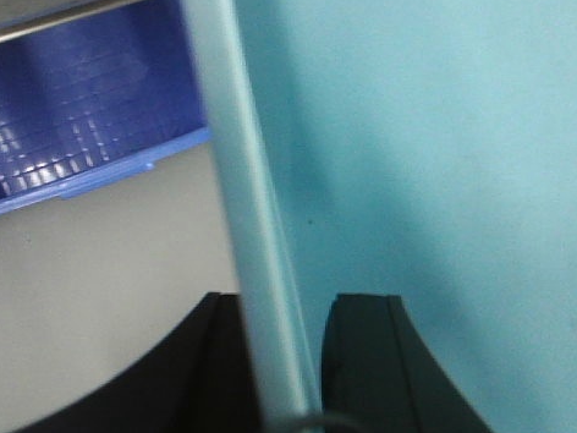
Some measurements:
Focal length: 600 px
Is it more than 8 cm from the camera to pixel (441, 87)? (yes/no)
yes
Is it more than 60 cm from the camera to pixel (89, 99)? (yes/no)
yes
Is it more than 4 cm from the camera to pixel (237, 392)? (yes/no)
yes
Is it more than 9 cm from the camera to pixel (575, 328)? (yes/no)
yes
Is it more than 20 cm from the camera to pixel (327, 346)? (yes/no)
no
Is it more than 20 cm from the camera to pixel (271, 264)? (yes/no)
no
